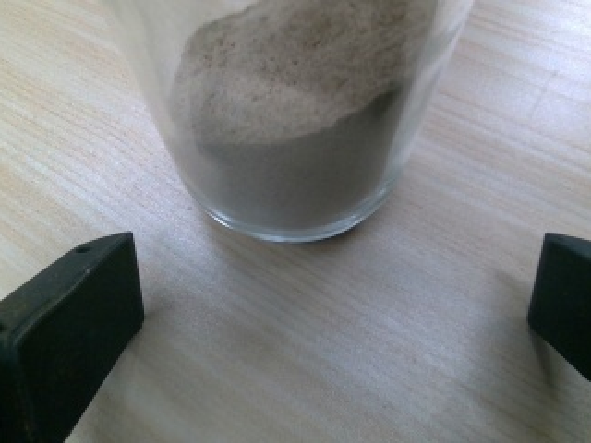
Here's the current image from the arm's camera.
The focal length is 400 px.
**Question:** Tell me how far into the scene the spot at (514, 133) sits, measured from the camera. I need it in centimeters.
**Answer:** 10.2 centimeters

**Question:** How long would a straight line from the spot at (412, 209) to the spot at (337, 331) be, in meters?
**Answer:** 0.034 meters

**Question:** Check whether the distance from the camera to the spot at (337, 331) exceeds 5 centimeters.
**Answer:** yes

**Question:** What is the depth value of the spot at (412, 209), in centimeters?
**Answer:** 9.3 centimeters

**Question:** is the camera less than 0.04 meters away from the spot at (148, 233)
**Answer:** no

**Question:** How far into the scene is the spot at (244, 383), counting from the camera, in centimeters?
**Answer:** 7.7 centimeters

